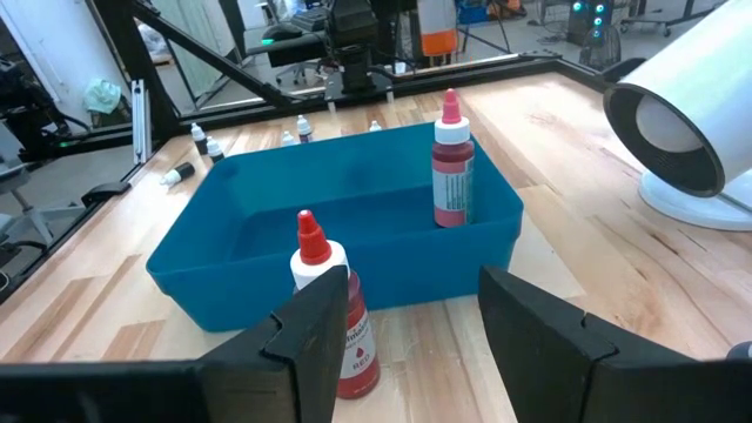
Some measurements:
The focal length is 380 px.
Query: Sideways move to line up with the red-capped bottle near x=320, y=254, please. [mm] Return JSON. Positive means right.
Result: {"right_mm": -35}
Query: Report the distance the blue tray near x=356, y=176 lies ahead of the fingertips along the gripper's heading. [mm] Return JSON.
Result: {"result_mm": 303}
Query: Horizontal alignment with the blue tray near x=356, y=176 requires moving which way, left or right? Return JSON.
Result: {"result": "left"}
